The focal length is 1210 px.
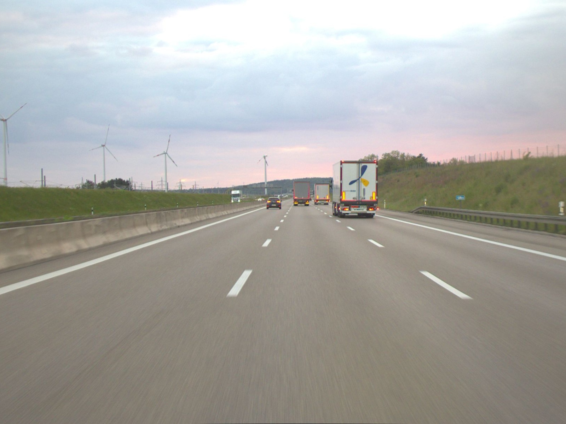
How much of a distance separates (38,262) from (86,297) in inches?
323

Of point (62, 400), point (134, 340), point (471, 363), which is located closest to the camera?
point (62, 400)

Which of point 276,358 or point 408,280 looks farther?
point 408,280

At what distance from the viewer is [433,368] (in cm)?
1056

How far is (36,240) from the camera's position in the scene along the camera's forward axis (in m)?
26.4

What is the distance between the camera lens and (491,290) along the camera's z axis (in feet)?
63.5

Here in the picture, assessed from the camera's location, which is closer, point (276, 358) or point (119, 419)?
point (119, 419)

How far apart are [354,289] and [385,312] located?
341 cm

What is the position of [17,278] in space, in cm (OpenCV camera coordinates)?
(-477, 120, 2184)

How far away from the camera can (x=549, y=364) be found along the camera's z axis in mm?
10922

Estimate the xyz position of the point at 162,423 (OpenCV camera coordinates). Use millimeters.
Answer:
(-800, 1394, 8036)

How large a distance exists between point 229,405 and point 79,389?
1.40 meters

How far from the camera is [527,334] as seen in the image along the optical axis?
13359 mm

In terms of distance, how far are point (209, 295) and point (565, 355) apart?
775 cm

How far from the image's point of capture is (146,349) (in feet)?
39.1

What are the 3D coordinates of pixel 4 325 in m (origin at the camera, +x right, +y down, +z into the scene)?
(-3.24, 1.32, 14.17)

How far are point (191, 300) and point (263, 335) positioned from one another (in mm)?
4392

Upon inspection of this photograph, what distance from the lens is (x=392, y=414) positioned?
8.40m

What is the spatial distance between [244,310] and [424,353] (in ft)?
15.1

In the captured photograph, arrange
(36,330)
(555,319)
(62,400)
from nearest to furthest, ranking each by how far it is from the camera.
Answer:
(62,400) → (36,330) → (555,319)

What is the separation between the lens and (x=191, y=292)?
18985 mm

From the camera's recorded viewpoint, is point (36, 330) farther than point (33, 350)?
Yes

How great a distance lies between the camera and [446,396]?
9.18 m
